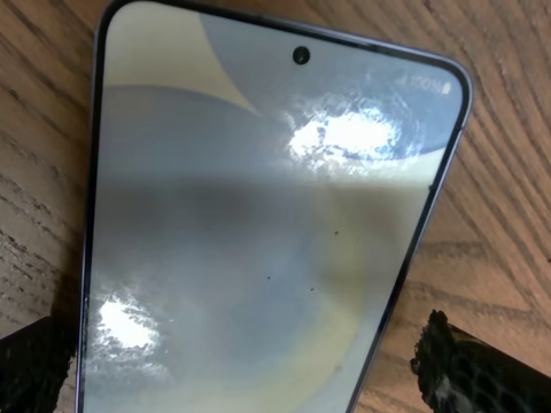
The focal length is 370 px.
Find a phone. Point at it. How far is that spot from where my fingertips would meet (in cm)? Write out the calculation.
Where the fingertips would meet: pixel (245, 339), depth ~ 9.5 cm
Phone: pixel (277, 124), depth ~ 7.8 cm
Forward = object depth - fingertip depth = 7.8 - 9.5 = -1.7 cm
Right of the fingertips ~ 0.7 cm
Down from the fingertips ~ -5.1 cm
Straight-line distance = sqrt(forward**2 + right**2 + down**2) = sqrt((-1.7)**2 + 0.7**2 + (-5.1)**2) = 5.4 cm
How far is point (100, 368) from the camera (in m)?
0.10
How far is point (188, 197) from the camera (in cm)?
8.2
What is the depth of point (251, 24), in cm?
7.1
